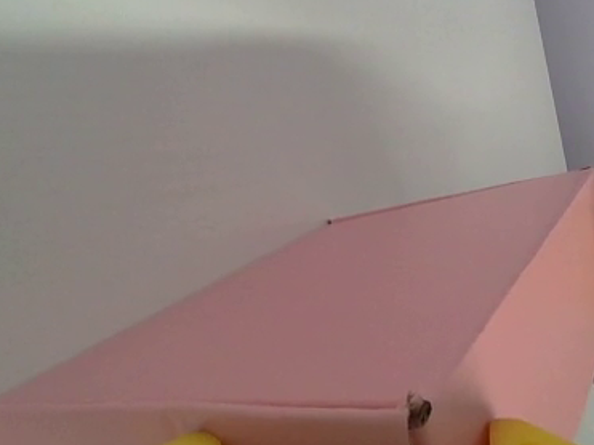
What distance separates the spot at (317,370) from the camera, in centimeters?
about 9.1 cm
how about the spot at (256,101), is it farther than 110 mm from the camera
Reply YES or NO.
YES
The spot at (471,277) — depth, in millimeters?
about 119 mm
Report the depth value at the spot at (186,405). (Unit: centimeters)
about 9.1 cm
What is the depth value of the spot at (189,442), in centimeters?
about 8.4 cm
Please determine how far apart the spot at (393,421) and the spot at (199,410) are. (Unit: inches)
about 1.2 in
